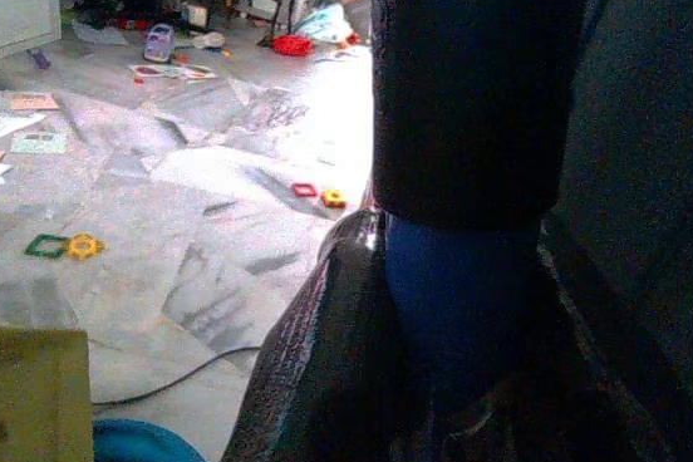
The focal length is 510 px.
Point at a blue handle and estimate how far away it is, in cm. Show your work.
Position in the image: (465, 299)
Endpoints: (398, 313), (522, 321)
Apparent size = √((522 - 398)² + (321 - 313)²) = 124 px
Physical size ≈ 1.6 cm
Depth = focal length × physical size / apparent size = 510 × 1.6 / 124 = 6.6 cm
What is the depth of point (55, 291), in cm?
96.0
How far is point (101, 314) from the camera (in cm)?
94.4
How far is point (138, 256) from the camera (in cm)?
109.2
